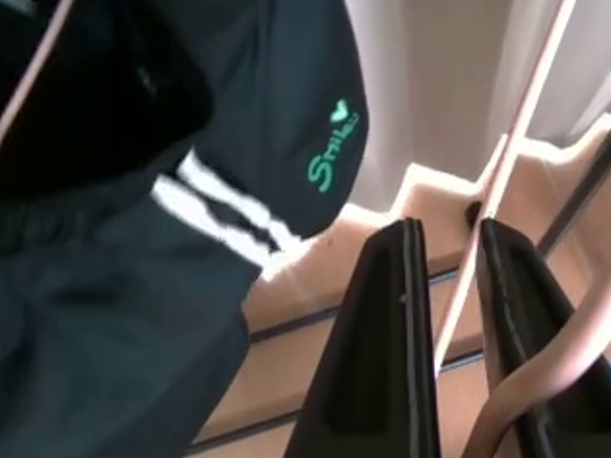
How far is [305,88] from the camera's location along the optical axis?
1.795 ft

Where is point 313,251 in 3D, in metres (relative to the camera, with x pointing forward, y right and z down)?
(1.286, 0.019, 0.045)

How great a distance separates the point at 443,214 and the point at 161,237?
1.01m

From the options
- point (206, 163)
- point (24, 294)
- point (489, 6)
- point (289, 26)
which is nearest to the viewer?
point (24, 294)

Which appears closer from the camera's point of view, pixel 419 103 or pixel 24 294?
pixel 24 294

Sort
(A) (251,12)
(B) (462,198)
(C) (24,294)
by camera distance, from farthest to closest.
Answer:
(B) (462,198) > (A) (251,12) > (C) (24,294)

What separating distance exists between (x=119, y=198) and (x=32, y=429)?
4.04 inches

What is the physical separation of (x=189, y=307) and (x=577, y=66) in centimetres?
83.6

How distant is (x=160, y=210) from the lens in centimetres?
31.5

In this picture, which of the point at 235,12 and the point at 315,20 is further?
the point at 315,20

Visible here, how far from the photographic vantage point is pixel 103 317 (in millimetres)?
302

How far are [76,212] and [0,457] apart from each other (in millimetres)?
102

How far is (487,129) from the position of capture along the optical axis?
1.01 metres

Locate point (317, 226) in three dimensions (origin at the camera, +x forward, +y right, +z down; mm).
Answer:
(649, 14, -3)

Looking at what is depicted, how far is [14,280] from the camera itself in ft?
0.89

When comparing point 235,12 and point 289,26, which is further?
point 289,26

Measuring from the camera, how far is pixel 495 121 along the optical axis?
985 millimetres

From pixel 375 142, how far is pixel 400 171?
0.719ft

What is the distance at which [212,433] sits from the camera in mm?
1204

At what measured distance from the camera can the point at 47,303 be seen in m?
0.28

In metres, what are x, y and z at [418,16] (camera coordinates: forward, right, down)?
(0.789, 0.140, -0.261)

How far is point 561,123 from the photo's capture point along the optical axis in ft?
3.70

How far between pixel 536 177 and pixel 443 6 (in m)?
0.62
